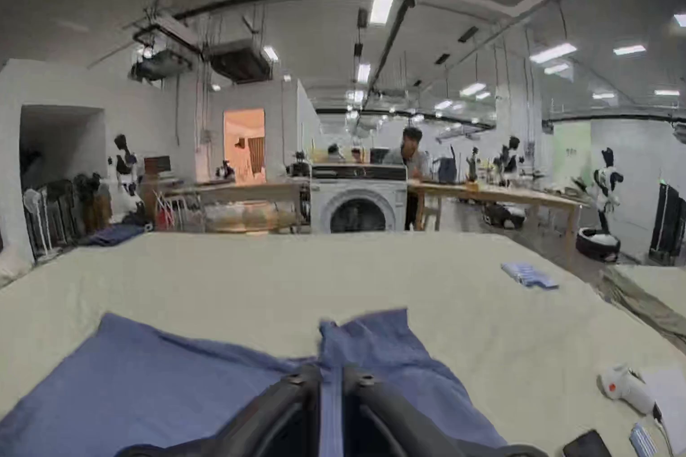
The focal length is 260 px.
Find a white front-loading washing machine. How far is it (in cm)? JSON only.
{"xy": [353, 197], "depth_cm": 150.3}
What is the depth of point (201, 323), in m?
0.442
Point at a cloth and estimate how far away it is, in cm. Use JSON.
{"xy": [134, 385], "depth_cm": 27.3}
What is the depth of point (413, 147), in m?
2.333
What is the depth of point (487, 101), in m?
5.630
